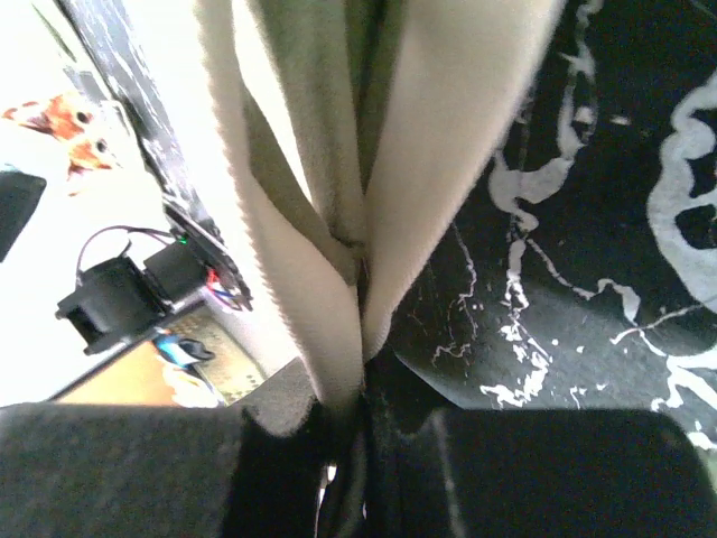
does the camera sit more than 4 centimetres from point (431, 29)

yes

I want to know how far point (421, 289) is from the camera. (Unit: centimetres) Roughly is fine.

Maybe 18 centimetres.

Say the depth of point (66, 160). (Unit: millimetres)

It's about 656 millimetres away.

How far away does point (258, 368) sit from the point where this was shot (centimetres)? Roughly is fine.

Its depth is about 81 centimetres.

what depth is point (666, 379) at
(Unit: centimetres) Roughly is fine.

11 centimetres from the camera.

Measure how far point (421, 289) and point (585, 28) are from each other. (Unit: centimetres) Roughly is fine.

Roughly 12 centimetres.

